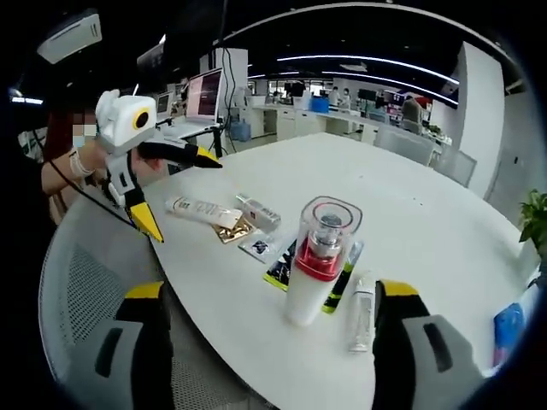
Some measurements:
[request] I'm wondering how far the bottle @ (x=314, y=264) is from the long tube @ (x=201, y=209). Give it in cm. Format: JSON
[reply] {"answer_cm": 29.6}
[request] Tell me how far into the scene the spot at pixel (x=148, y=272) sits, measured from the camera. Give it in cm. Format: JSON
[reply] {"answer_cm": 24.3}
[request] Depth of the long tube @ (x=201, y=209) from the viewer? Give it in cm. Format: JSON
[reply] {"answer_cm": 35.7}
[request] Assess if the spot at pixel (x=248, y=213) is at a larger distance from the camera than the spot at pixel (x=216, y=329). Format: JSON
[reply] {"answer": true}
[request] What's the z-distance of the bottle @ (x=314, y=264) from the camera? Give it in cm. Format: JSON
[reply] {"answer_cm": 12.2}
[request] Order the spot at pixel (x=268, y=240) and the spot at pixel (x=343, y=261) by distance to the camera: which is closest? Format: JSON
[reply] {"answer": "spot at pixel (x=343, y=261)"}
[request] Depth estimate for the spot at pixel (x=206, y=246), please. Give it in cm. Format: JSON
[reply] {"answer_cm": 30.1}
